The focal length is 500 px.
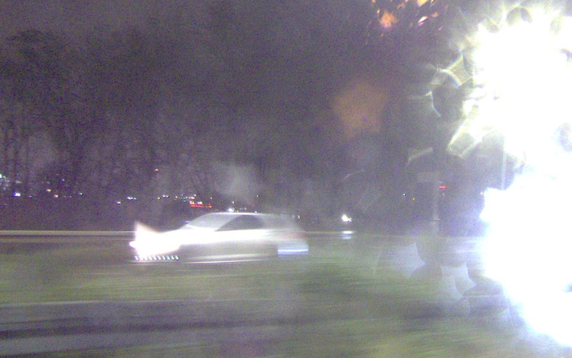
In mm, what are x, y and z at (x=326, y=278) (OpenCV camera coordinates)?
(332, 771, 3948)

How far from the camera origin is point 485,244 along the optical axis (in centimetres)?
2222

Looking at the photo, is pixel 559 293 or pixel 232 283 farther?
pixel 559 293

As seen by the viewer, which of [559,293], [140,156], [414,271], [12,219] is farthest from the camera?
[140,156]

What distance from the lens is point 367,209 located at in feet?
107

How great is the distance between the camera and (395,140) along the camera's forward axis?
26686 millimetres

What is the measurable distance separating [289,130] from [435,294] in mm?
16371

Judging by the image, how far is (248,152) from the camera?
21821 millimetres

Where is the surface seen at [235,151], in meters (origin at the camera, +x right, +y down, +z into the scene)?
(-1.99, -1.03, 20.39)

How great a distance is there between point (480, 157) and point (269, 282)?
4205cm

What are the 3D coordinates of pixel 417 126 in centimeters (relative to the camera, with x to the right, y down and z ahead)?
(692, -265, 2580)

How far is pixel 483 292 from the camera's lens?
4786 millimetres

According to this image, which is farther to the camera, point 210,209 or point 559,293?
point 210,209

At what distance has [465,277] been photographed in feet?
15.9

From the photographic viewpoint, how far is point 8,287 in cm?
321

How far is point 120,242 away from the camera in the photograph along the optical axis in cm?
1491

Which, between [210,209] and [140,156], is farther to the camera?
[140,156]

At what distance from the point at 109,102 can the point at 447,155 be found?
670 inches

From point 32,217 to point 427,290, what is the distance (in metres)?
13.7

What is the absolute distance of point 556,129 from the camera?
29.0 meters

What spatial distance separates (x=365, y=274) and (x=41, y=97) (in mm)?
38172

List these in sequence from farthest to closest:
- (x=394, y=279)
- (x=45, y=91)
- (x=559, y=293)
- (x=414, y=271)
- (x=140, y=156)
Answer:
(x=45, y=91) → (x=140, y=156) → (x=559, y=293) → (x=414, y=271) → (x=394, y=279)

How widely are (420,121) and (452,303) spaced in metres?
22.6
